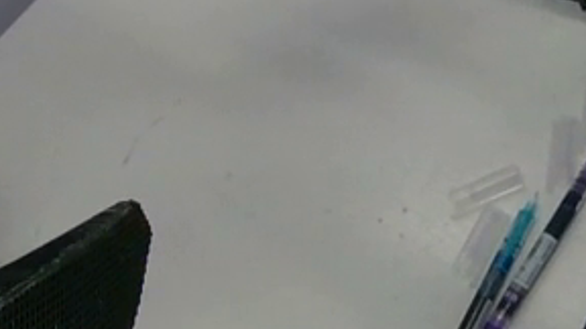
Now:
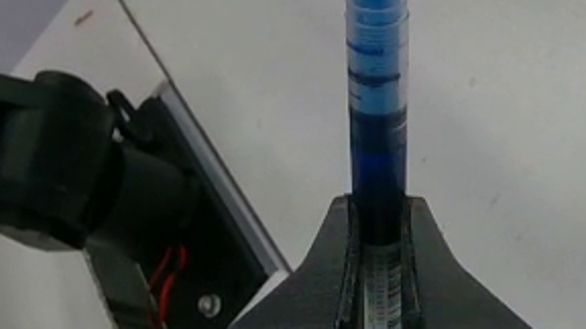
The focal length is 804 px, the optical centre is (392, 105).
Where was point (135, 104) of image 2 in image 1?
out of view
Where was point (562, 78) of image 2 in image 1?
[297, 161]
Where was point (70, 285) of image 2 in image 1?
out of view
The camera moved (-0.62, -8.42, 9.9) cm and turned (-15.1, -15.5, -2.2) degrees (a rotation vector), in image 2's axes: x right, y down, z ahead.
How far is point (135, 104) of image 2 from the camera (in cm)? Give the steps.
In image 1: out of view, so can't triangulate
Depth: about 59.6 cm
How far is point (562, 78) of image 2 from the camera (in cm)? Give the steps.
In image 1: (297, 161)
Lens distortion: small
With the camera's turn undone = (297, 161) rotated by (15.1, 15.5, 2.2) degrees = (519, -54)
Shift in y = -54 - 78 = -132 px
Pixels from centre = -54 - 105 = -159 px
Depth = (focal length * move down - pixels from centre * move ahead) / shift = (804 * (-8.42) - (-159) * 9.9) / (-132) = (-6769.68 - (-1574.1)) / (-132) = -5195.58 / (-132) = 39.4 cm
